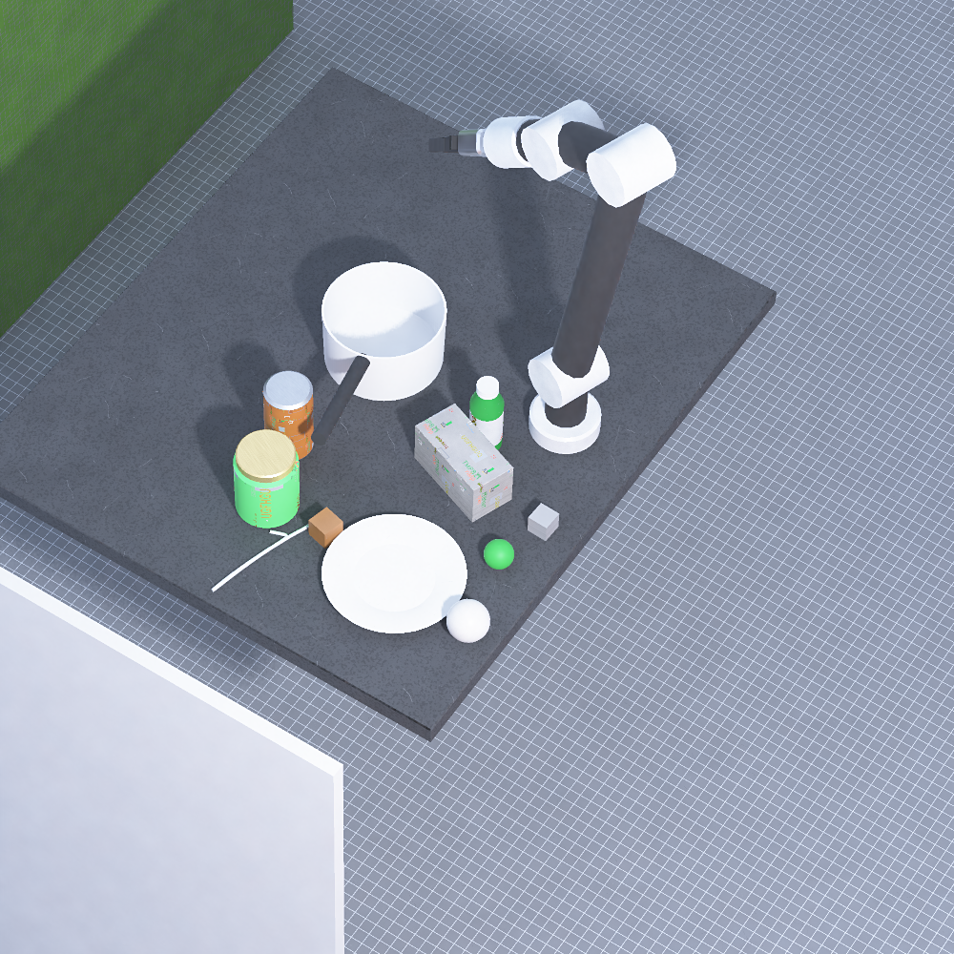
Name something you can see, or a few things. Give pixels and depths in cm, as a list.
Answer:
- box (464, 462): 472.8 cm
- jar (266, 479): 465.6 cm

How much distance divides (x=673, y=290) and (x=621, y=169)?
29.20 inches

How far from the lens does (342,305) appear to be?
493.0cm

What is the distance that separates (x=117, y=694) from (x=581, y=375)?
760mm

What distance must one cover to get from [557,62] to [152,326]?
65.57 inches

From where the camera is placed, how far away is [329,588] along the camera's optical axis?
467.4 cm

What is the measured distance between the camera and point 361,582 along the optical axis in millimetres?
4692

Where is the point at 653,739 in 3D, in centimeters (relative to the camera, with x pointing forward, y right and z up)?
(555.9, 27.4, -40.9)

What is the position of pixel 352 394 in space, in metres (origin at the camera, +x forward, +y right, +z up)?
(4.760, -0.166, 0.110)

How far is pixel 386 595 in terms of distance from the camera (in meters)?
4.681

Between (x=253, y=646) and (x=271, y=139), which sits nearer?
(x=271, y=139)

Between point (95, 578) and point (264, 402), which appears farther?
point (95, 578)

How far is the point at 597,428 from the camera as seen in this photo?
4.826 m

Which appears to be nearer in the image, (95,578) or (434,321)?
(434,321)

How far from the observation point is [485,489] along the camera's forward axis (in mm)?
4719

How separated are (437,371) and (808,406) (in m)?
1.219

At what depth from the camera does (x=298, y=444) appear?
477.9 centimetres

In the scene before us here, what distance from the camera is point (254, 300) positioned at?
4.975 metres
